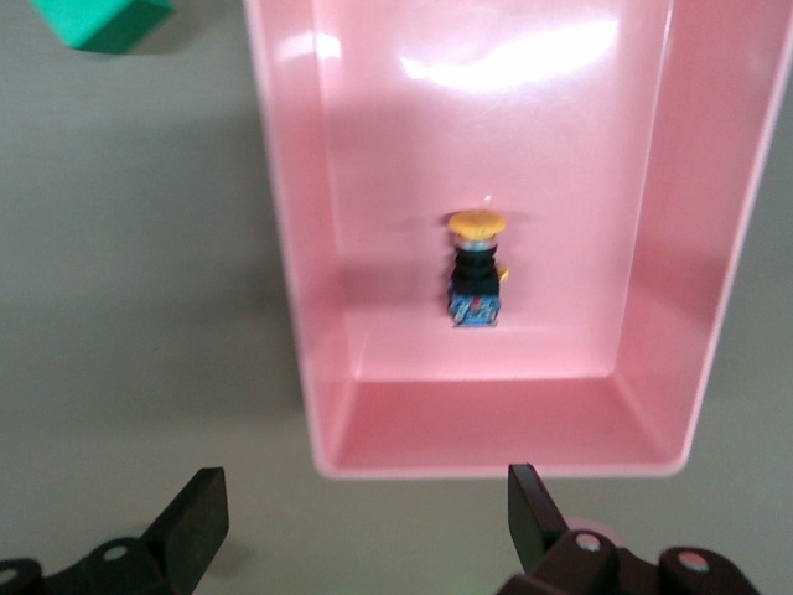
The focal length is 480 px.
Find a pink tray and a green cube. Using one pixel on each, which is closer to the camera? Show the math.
Pink tray: pixel (610, 123), depth ~ 31.8 cm
Green cube: pixel (92, 25), depth ~ 26.5 cm
Comparison: 26.5 < 31.8
Closer: green cube
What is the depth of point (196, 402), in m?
0.430
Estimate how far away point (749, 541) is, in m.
0.472
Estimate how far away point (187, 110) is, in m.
0.328
